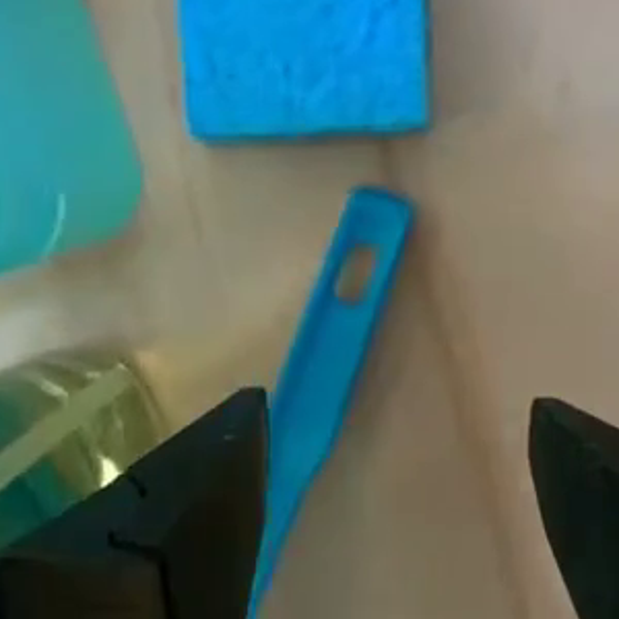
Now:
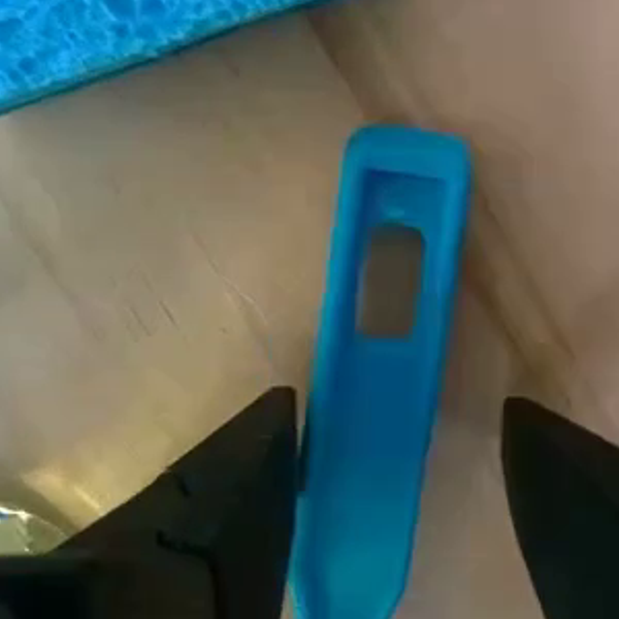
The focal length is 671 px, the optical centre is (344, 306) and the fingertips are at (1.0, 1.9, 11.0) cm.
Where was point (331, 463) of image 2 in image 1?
[296, 376]
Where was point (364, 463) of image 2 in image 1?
[315, 378]
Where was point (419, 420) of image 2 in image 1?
[355, 356]
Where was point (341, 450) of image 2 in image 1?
[304, 369]
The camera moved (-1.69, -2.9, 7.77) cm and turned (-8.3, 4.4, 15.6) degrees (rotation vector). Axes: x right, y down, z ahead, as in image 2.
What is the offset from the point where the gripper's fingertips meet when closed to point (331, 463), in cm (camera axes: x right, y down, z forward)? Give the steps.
Match in image 1: (296, 376)
Lens distortion: small
With the camera's turn undone = (296, 376) rotated by (8.3, -4.4, -15.6) degrees = (252, 297)
Parallax in y = 297 - 463 = -166 px
Pixels from centre = 297 - 306 = -9 px
Depth = (focal length × move down - pixels from centre × move ahead) / parallax = (671 × (-2.9) - (-9) × 7.77) / (-166) = (-1945.9 - (-69.93)) / (-166) = -1875.97 / (-166) = 11.3 cm
Right of the camera = (x - centre x) × depth / focal length = (331 - 344) × 11.3 / 671 = -0.2 cm
Down from the camera = (y - centre y) × depth / focal length = (463 - 306) × 11.3 / 671 = 2.6 cm
From the fingertips = (right, down, depth) - fingertips = (-0.2, 2.6, 11.3) - (1.0, 1.9, 11.0) = (-1.2, 0.7, 0.3) cm
Between the fingers? yes
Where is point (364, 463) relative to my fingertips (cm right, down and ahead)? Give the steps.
Match in image 1: (315, 378)
Lens distortion: small
With the camera's turn undone = (315, 378) rotated by (8.3, -4.4, -15.6) degrees = (271, 294)
Parallax in y = 294 - 463 = -169 px
Pixels from centre = 294 - 306 = -12 px
Depth = (focal length × move down - pixels from centre × move ahead) / parallax = (671 × (-2.9) - (-12) × 7.77) / (-169) = (-1945.9 - (-93.24)) / (-169) = -1852.66 / (-169) = 11.0 cm
Right of the camera = (x - centre x) × depth / focal length = (364 - 344) × 11.0 / 671 = 0.3 cm
Down from the camera = (y - centre y) × depth / focal length = (463 - 306) × 11.0 / 671 = 2.6 cm
From the fingertips = (right, down, depth) - fingertips = (0.3, 2.6, 11.0) - (1.0, 1.9, 11.0) = (-0.7, 0.7, 0.0) cm
Between the fingers? yes
